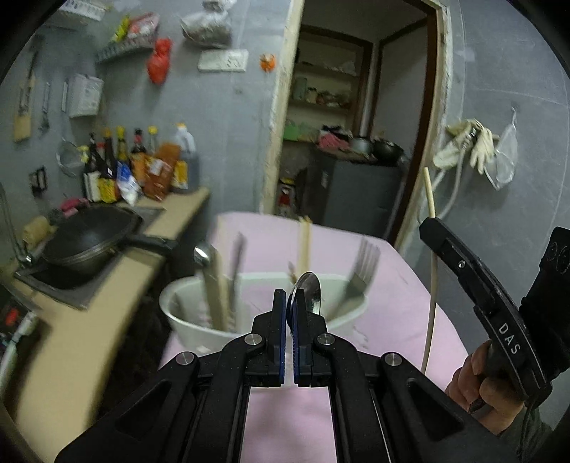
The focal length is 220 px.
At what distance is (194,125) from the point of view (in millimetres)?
675

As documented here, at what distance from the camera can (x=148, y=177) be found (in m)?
0.639

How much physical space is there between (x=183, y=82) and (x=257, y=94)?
0.952ft

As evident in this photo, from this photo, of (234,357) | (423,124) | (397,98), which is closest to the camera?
(234,357)

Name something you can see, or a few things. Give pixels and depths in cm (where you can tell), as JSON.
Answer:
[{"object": "white utensil holder", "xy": [185, 317]}, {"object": "metal spoon", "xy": [307, 292], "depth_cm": 12.2}, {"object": "fork", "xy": [359, 274], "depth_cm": 20.7}, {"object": "dark wok", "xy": [89, 242]}, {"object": "pink-covered bench", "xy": [392, 313], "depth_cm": 35.0}]

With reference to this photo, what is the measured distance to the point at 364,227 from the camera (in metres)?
1.384

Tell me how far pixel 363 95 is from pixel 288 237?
1.875 metres

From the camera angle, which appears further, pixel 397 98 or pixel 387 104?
pixel 387 104

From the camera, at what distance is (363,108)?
1680 millimetres

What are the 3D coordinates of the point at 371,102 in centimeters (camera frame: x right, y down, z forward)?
(77.3, -126.1, 160.0)

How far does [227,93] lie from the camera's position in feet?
2.071

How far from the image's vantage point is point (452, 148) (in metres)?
0.669

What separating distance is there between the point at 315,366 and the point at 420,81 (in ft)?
5.244

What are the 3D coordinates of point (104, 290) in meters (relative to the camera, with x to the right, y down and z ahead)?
(-0.328, 0.090, 0.285)

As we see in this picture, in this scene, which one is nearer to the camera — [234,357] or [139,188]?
[234,357]

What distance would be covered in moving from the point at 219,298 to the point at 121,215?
1.462 ft

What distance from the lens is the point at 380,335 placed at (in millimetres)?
309

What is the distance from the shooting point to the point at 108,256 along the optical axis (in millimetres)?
359
